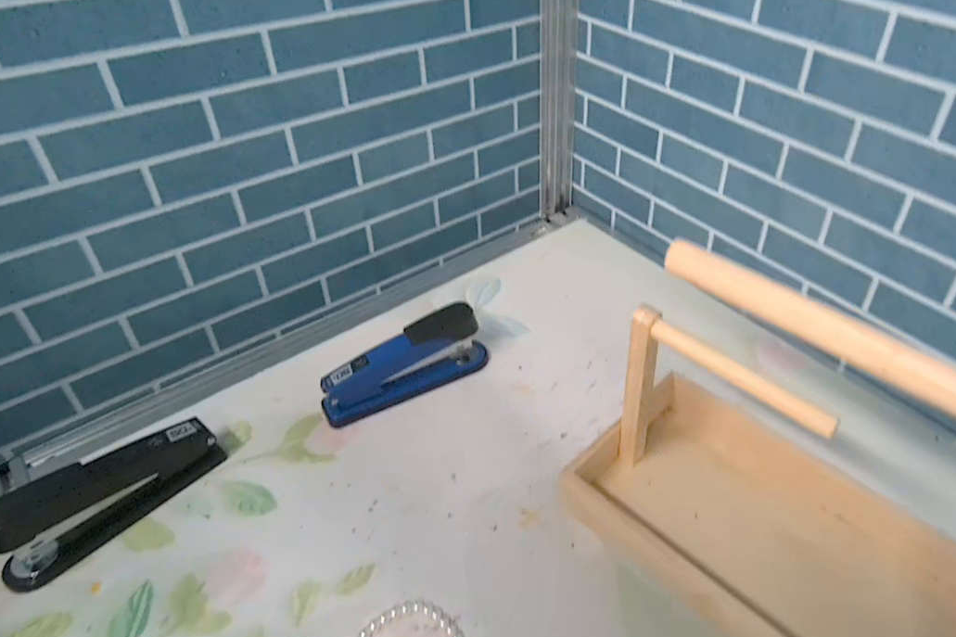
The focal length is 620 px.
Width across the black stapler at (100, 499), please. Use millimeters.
61 millimeters
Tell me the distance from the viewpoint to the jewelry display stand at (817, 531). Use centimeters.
49.7 centimeters
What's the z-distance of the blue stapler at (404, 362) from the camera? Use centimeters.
56.6 centimeters
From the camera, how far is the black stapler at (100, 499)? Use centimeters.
44.8 centimeters
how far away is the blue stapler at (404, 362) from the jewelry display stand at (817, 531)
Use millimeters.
372 millimeters
